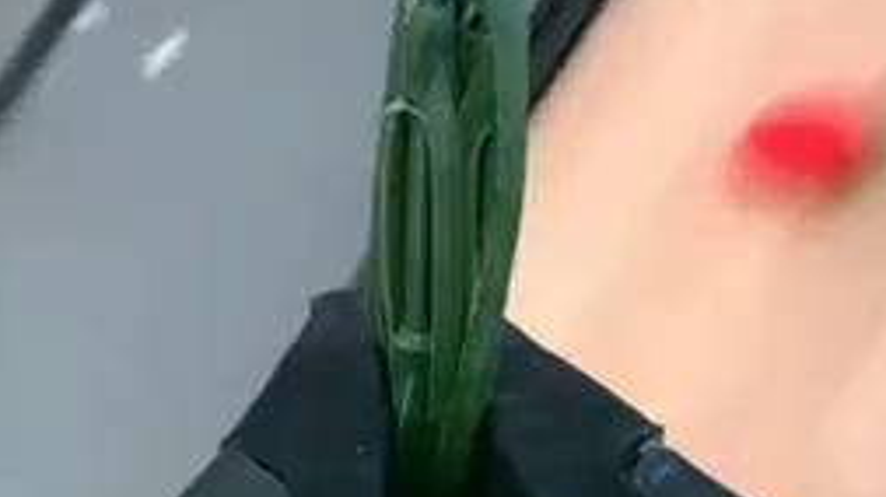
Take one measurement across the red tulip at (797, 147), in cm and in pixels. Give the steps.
Physical size ≈ 5.1 cm
Endpoints: (737, 147), (880, 147)
Size in the image = 880 - 737 = 143 px
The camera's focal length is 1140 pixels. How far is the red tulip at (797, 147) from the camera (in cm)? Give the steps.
Distance = focal length · physical size / size in the image = 1140 · 5.1 / 143 = 40.7 cm
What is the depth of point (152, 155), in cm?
167.5
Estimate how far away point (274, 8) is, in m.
1.676
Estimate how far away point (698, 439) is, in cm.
41.4
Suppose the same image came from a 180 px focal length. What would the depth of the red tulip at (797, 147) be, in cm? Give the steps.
Distance = focal length · physical size / size in the image = 180 · 5.1 / 143 = 6.4 cm
